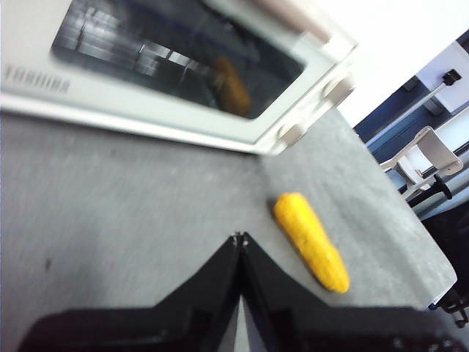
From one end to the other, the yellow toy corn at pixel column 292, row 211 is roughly one hundred thirty-six millimetres.
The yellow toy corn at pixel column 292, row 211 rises thirty-five millimetres from the table.
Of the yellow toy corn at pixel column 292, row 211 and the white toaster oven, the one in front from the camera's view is the white toaster oven.
